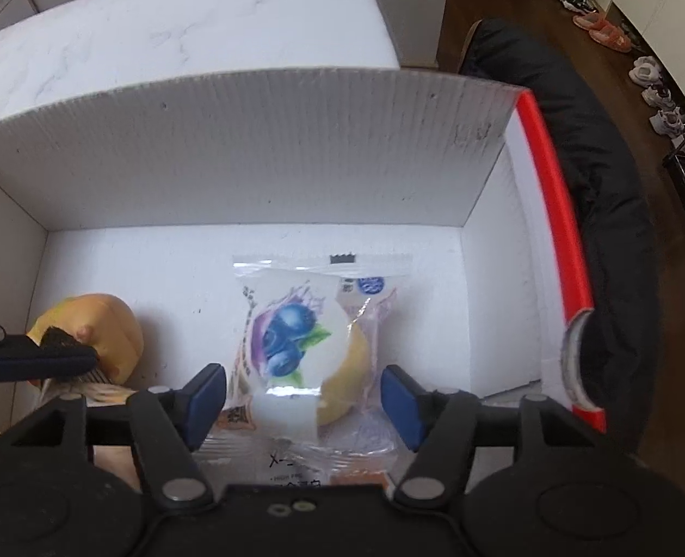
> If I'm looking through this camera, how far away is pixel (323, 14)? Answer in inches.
approximately 12.3 in
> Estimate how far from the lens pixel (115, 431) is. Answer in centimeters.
approximately 7.8 cm
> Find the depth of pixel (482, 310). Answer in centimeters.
approximately 18.5 cm
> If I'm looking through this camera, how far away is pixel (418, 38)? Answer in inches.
approximately 43.8 in
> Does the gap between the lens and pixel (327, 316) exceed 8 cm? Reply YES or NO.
YES
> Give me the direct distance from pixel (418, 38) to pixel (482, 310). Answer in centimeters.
approximately 122.3 cm
